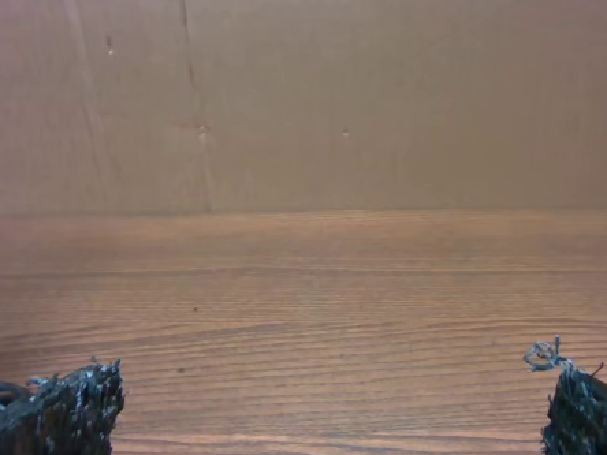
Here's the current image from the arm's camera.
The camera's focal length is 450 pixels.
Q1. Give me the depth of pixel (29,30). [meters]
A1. approximately 0.567 meters

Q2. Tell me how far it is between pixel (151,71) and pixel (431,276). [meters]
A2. approximately 0.428 meters

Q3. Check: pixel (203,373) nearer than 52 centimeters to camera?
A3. yes

